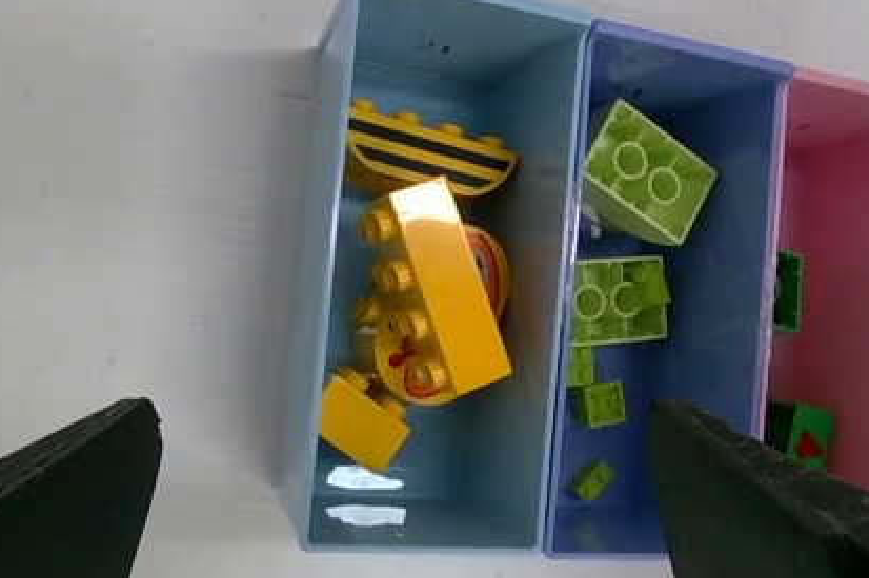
To push the tiny lime green brick seen at column 598, row 404 toward the gripper, which side of it should your hand go on, left or right, as seen from the camera? right
Which half, bottom or top, does the tiny lime green brick seen at column 598, row 404 occupy after the frame is given a three-quarter turn anticlockwise? bottom
